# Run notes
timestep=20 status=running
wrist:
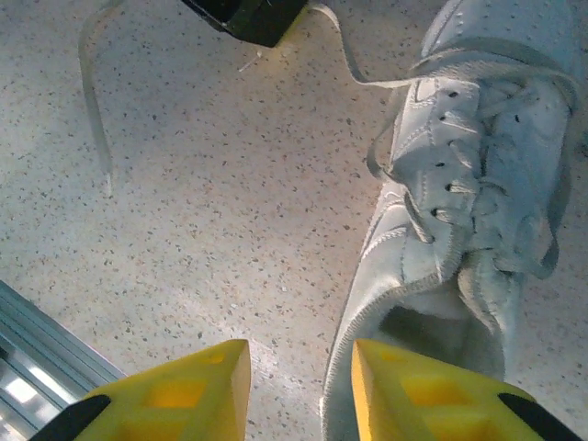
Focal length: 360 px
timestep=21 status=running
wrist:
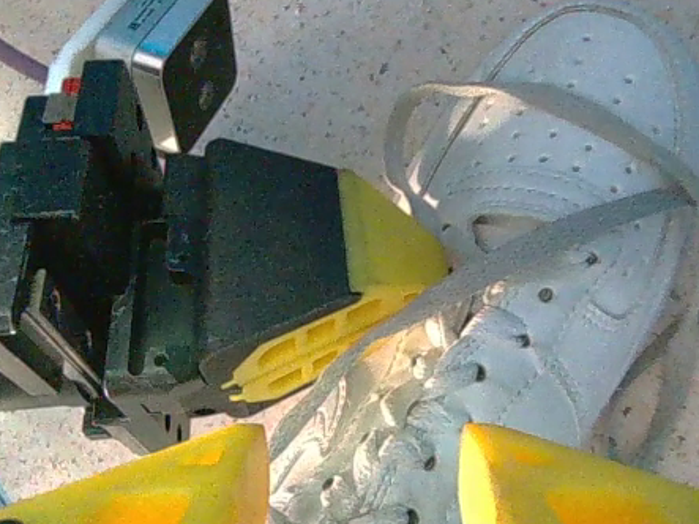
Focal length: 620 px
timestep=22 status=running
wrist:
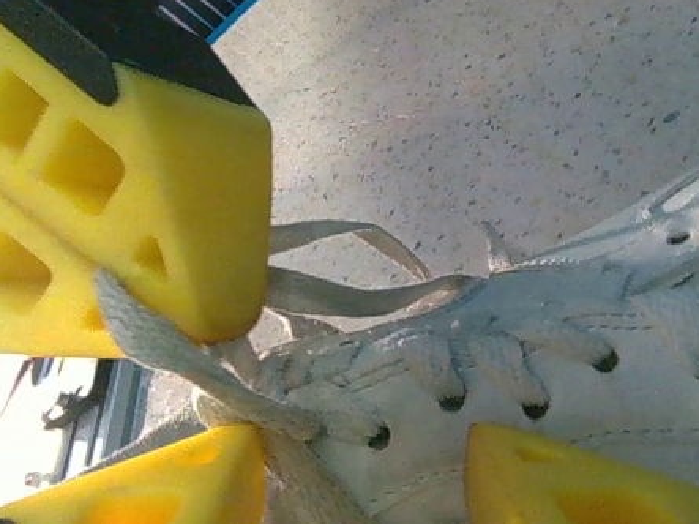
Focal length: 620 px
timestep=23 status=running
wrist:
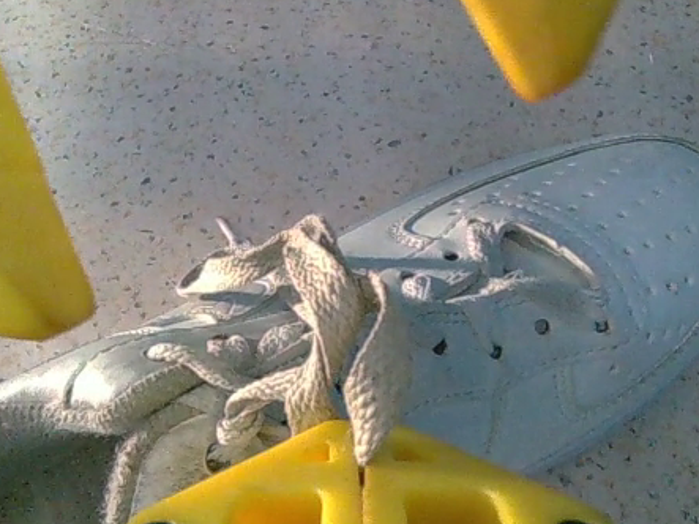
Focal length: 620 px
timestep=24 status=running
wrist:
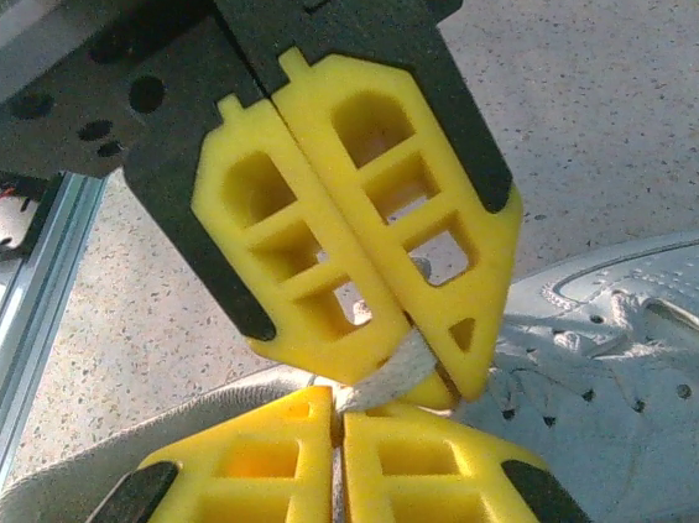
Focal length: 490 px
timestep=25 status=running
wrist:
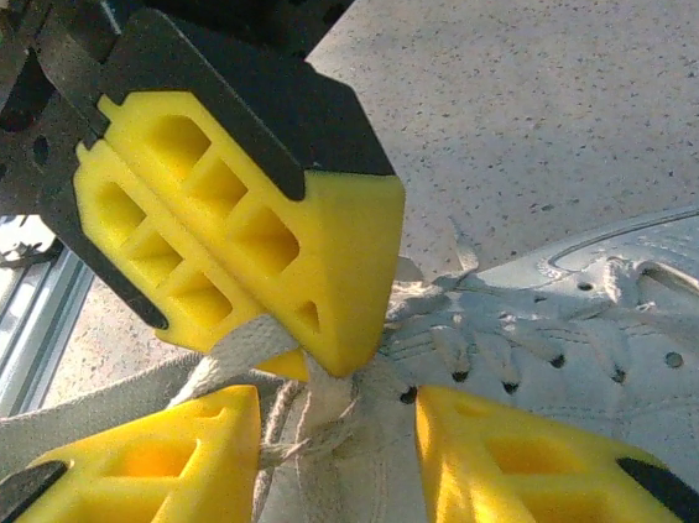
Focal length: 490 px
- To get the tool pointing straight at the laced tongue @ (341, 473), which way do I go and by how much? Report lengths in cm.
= 0.1 to the right; 2.3 down
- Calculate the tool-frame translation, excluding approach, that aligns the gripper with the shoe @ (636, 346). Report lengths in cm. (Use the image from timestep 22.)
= 4.2 to the right; 1.4 up
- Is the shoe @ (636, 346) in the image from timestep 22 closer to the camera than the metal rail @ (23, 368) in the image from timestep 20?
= yes
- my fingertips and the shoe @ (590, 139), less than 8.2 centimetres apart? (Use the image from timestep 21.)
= no
